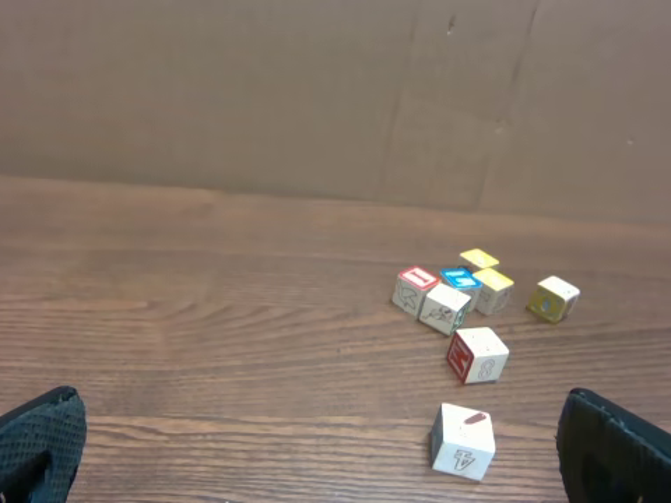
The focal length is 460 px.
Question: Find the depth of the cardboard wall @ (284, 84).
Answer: Maybe 551 mm.

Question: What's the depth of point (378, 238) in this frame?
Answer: Close to 540 mm.

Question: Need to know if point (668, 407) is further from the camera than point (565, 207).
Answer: No

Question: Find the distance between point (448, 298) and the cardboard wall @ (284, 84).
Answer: Just about 330 mm.

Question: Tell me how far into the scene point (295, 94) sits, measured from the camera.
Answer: Depth: 559 mm.

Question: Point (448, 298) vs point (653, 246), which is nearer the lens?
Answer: Point (448, 298) is closest.

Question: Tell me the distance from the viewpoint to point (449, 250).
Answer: It's roughly 540 mm from the lens.

